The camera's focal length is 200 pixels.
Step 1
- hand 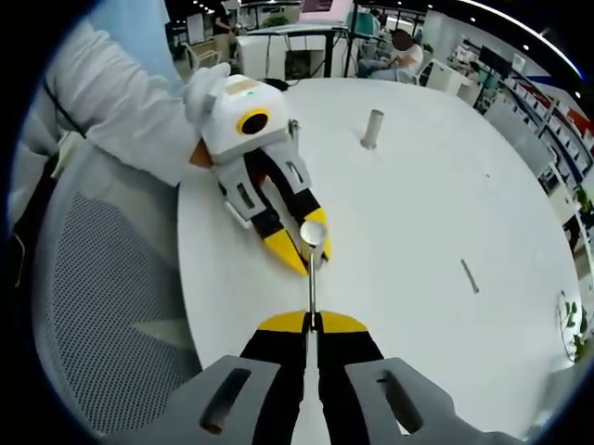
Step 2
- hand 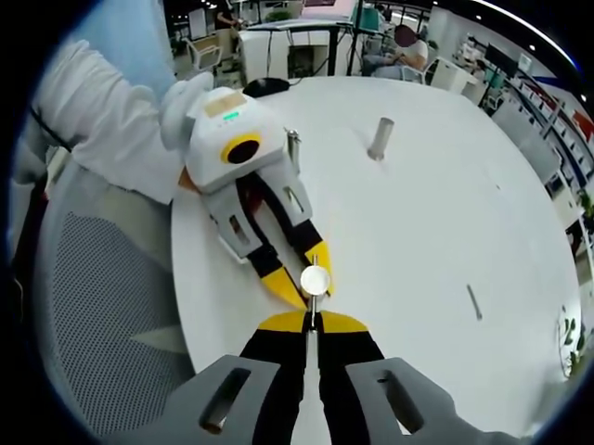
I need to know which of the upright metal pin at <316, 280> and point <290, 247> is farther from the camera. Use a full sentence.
Of the two, the upright metal pin at <316, 280> and point <290, 247>, the farther is point <290, 247>.

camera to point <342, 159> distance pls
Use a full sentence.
From the viewpoint of this photo, point <342, 159> is 10.4 inches away.

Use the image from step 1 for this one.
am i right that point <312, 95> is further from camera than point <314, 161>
yes

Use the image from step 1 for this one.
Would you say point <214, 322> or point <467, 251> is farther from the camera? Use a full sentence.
Ranking point <214, 322> and point <467, 251> by depth, the farther comes out as point <467, 251>.

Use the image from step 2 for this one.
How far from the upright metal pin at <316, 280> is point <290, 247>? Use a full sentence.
The distance from point <290, 247> to the upright metal pin at <316, 280> is 3.2 inches.

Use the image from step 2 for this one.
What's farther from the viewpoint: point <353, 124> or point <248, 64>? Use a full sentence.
Ranking point <353, 124> and point <248, 64> by depth, the farther comes out as point <248, 64>.

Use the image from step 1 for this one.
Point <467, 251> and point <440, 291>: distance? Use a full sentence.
The vector from point <467, 251> to point <440, 291> has a length of 3.3 inches.

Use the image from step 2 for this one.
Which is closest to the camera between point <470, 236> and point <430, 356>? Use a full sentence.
Between point <470, 236> and point <430, 356>, the one that comes first in depth is point <430, 356>.

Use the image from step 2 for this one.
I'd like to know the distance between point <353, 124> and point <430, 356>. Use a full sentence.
Taking depth into account, point <353, 124> and point <430, 356> are 14.3 inches apart.

